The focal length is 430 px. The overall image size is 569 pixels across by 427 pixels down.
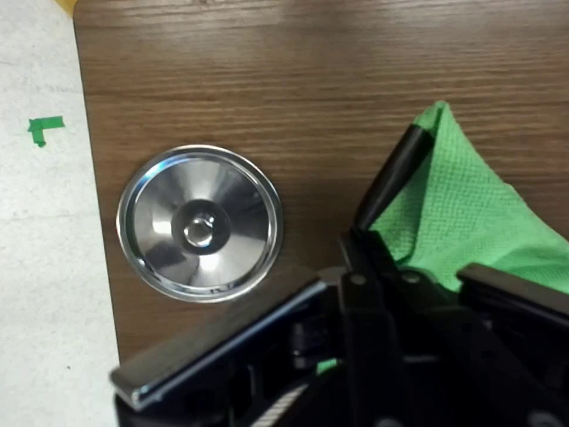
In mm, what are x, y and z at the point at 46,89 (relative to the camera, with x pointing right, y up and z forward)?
(-514, 268, 950)

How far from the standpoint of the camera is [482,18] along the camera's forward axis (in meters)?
0.242

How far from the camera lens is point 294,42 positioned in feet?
0.800

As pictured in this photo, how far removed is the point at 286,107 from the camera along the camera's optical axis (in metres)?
0.253

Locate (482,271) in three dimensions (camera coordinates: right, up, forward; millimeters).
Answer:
(59, -18, 129)

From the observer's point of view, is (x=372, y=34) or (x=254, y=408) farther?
(x=372, y=34)

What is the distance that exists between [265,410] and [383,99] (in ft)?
0.659

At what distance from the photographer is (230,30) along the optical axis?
24.2 centimetres

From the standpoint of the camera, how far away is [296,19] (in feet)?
0.790

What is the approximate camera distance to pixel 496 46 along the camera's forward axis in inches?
9.68

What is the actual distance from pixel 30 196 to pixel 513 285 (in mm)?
1097

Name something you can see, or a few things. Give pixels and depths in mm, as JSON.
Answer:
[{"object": "black strip", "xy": [394, 178], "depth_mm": 174}]

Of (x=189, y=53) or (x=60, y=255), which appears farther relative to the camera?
(x=60, y=255)

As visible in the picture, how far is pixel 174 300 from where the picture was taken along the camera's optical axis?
28.7cm

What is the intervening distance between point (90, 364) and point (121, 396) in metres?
1.199

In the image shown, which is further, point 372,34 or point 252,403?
point 372,34

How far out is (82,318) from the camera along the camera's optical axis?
1091 mm

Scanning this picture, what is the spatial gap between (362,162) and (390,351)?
180 mm
